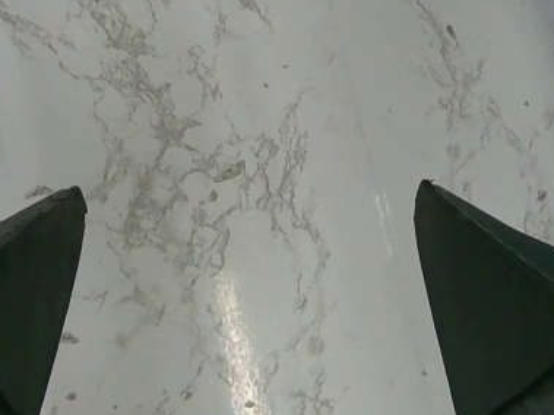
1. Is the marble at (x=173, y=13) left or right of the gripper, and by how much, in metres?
Left by 0.056 metres
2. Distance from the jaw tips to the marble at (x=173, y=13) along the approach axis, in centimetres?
24.7 centimetres
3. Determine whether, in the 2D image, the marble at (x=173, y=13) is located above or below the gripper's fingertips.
Above
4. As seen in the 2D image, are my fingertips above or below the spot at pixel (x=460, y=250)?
Above
